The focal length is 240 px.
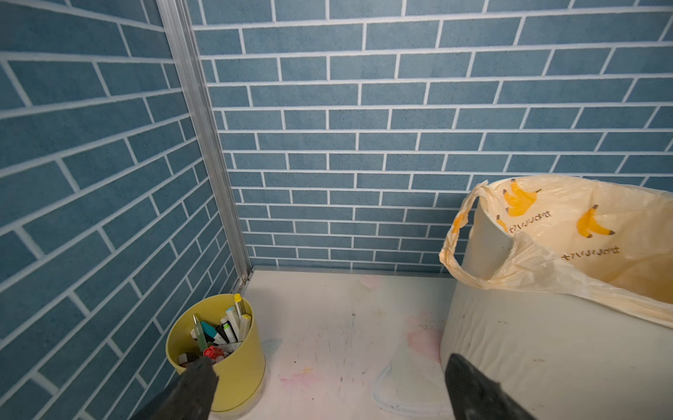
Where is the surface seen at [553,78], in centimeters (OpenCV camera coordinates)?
(40.1, -24.5, 42.2)

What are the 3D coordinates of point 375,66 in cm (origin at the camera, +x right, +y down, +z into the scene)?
(8.5, -27.0, 42.7)

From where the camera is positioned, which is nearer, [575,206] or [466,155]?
[575,206]

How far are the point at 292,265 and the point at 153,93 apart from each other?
0.483 m

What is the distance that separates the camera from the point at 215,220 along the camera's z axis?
570mm

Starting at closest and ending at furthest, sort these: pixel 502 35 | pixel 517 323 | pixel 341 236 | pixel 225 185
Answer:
pixel 517 323 < pixel 502 35 < pixel 225 185 < pixel 341 236

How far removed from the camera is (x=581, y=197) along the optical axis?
1.184 ft

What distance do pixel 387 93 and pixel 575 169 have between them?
1.433 feet

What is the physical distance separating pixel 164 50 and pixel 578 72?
0.718 m

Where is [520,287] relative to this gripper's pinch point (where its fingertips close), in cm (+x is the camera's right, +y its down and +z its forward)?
(18.3, 0.6, 13.0)

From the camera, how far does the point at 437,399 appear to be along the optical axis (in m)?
0.397

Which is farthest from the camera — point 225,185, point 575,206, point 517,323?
point 225,185

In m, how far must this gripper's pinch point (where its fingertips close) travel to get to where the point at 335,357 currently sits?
0.412

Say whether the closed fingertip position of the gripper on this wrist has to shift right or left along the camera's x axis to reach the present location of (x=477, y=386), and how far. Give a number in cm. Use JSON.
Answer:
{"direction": "right", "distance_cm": 4.8}

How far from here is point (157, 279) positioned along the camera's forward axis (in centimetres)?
39.9

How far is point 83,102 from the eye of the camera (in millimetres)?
282

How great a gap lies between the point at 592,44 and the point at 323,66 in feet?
1.479

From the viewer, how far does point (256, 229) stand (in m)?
0.645

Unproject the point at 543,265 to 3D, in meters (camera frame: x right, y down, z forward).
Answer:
(0.194, 0.034, 0.212)

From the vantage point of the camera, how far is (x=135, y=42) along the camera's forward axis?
349mm

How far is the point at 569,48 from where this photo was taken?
0.398 metres

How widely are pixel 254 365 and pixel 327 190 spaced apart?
1.195ft

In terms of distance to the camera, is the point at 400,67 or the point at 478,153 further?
the point at 478,153

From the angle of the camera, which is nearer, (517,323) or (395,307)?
(517,323)

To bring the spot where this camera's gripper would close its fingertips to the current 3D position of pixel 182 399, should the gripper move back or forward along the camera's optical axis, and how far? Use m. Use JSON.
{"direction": "back", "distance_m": 0.025}

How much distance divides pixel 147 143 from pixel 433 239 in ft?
2.073

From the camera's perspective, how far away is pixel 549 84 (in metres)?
0.426
